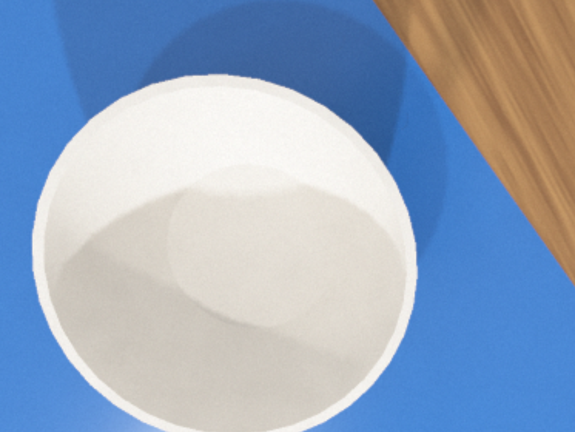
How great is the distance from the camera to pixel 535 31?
0.637 feet

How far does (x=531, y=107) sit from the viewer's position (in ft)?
0.65

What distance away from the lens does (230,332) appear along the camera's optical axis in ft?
0.71

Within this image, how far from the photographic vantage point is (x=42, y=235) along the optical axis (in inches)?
7.22

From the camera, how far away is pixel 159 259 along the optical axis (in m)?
0.21

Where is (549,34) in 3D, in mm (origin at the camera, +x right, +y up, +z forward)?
(86, 60, 194)

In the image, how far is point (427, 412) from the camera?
217 millimetres

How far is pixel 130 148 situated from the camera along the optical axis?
194 mm

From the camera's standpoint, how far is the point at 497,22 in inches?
7.70

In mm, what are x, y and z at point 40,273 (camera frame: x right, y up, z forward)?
(-67, -17, 185)
